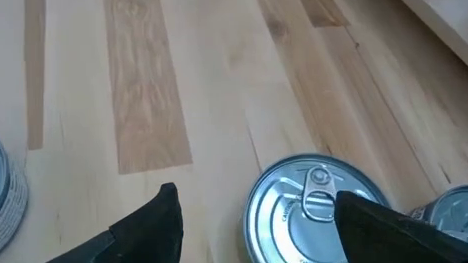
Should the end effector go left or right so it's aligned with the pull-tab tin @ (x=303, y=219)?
right
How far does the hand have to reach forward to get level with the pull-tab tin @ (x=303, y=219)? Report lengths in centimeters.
about 5.1 cm
